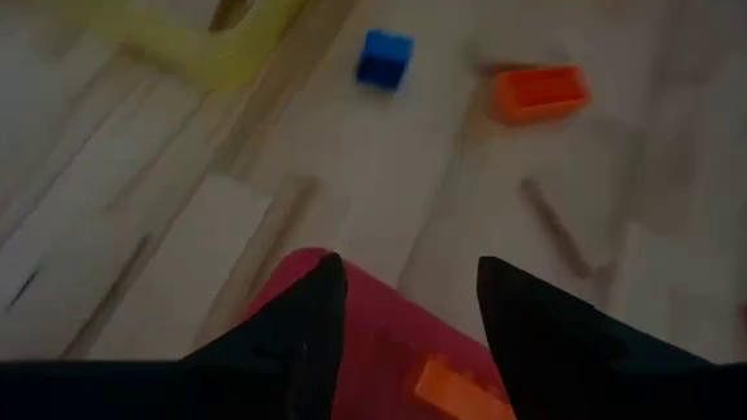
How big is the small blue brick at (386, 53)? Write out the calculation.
Physical size ~ 3.6 cm
Edges: (377, 85), (392, 34)
Apparent size = sqrt((392 - 377)**2 + (85 - 34)**2) = 53 px
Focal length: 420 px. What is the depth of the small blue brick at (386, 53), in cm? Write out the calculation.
Depth = focal length * physical size / apparent size = 420 * 3.6 / 53 = 28.5 cm
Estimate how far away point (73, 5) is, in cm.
25.6
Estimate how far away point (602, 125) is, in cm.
33.2
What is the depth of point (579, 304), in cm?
7.8
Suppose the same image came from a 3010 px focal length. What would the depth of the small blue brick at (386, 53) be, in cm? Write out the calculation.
Depth = focal length * physical size / apparent size = 3010 * 3.6 / 53 = 204.5 cm
